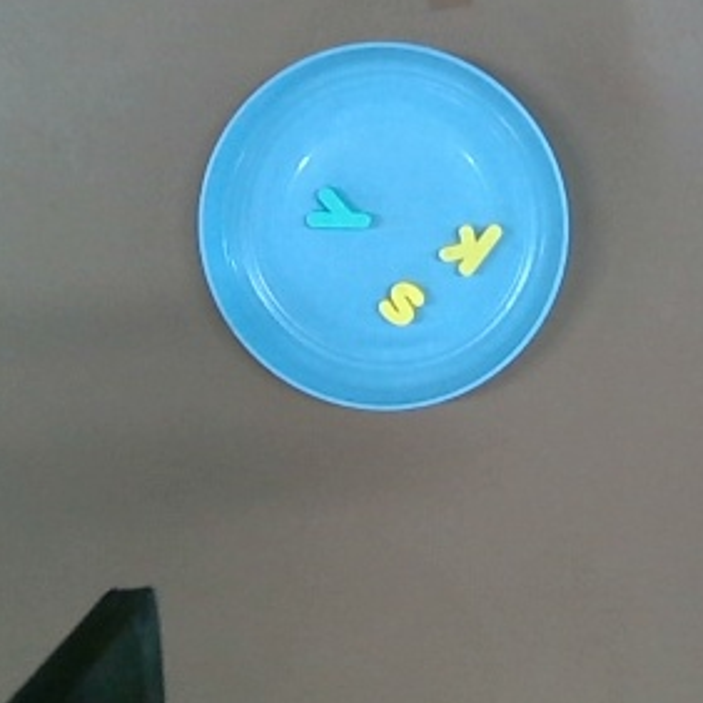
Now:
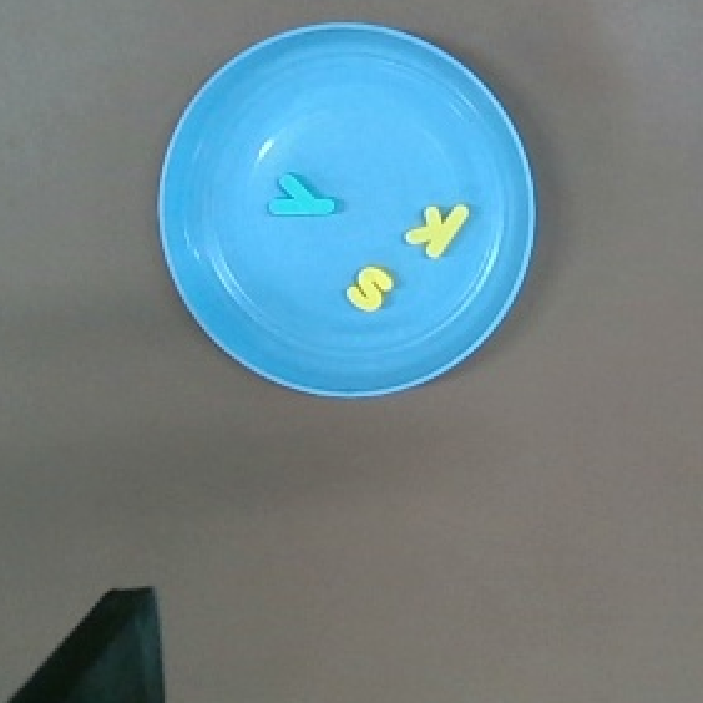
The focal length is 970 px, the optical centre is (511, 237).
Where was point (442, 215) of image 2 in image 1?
[476, 234]
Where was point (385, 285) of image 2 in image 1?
[417, 300]
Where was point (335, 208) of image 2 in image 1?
[371, 222]
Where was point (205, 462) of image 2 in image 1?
[231, 469]
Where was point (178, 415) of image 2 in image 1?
[206, 421]
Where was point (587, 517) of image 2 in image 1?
[605, 537]
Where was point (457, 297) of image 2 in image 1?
[487, 315]
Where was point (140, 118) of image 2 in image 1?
[183, 127]
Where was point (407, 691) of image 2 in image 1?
out of view
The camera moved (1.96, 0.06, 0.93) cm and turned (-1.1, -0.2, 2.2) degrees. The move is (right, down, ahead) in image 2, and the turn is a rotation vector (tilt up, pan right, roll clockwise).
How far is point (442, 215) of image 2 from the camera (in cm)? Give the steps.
In image 1: (476, 234)
Lens distortion: small
Without the rotation = (476, 234) rotated by (1.1, 0.2, -2.2) degrees = (479, 217)
Disparity in x = 479 - 442 = 37 px
Pixels from centre = 479 - 511 = -32 px
Depth = (focal length × move right - pixels from centre × move ahead) / disparity = (970 × 1.96 - (-32) × 0.93) / 37 = (1901.2 - (-29.76)) / 37 = 1930.96 / 37 = 52.2 cm
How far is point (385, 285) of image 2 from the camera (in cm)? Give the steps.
In image 1: (417, 300)
Lens distortion: small
Without the rotation = (417, 300) rotated by (1.1, 0.2, -2.2) degrees = (423, 285)
Disparity in x = 423 - 385 = 38 px
Pixels from centre = 423 - 511 = -88 px
Depth = (focal length × move right - pixels from centre × move ahead) / disparity = (970 × 1.96 - (-88) × 0.93) / 38 = (1901.2 - (-81.84)) / 38 = 1983.04 / 38 = 52.2 cm
